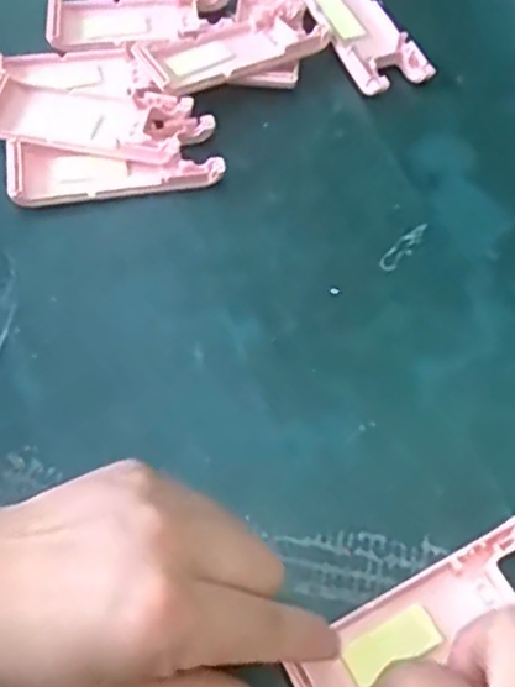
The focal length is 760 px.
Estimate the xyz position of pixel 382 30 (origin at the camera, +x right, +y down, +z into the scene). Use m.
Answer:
(0.070, -0.177, 0.427)

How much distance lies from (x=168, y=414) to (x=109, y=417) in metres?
0.025

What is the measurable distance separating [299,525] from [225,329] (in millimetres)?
94

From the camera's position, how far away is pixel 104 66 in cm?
42.1

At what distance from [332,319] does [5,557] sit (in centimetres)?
17.7

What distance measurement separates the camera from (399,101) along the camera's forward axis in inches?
16.21

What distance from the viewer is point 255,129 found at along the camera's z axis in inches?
15.75

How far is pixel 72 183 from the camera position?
0.374 metres

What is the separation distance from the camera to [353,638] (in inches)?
10.93

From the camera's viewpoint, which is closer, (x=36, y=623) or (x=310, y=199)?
(x=36, y=623)

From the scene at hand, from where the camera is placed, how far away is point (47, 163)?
37.7 cm

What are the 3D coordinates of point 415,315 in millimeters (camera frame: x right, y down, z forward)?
(72, -13, 350)

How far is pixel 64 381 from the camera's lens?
1.075 feet

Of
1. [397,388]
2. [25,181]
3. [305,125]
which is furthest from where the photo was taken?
[305,125]

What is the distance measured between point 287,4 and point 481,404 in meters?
0.257

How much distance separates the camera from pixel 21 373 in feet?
1.074

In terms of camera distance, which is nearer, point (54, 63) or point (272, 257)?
point (272, 257)

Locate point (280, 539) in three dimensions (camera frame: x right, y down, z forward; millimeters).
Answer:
(9, 76, 298)

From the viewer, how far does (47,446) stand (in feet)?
1.029

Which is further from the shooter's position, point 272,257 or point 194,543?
point 272,257

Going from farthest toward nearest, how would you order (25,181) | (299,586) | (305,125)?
(305,125), (25,181), (299,586)

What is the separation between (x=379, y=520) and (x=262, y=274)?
125 mm

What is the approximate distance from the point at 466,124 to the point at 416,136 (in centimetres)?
2.8
